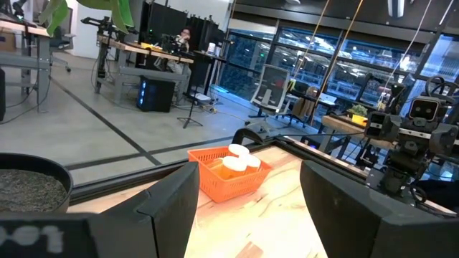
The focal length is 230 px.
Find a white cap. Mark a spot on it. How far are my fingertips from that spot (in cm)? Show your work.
Where the fingertips would meet: pixel (252, 172), depth ≈ 11.0 cm
White cap: pixel (233, 162), depth ≈ 43.1 cm
Forward = object depth - fingertip depth = 43.1 - 11.0 = 32.1 cm
Right of the fingertips ≈ -0.6 cm
Down from the fingertips ≈ 3.8 cm
Distance = √(forward² + right² + down²) = √(32.1² + (-0.6)² + 3.8²) = 32.3 cm
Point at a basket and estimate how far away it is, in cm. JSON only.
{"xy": [222, 189], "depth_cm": 39.2}
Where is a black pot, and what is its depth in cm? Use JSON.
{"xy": [13, 160], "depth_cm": 22.0}
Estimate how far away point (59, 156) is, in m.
1.76
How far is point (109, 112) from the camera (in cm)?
286.9
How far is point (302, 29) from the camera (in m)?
4.25
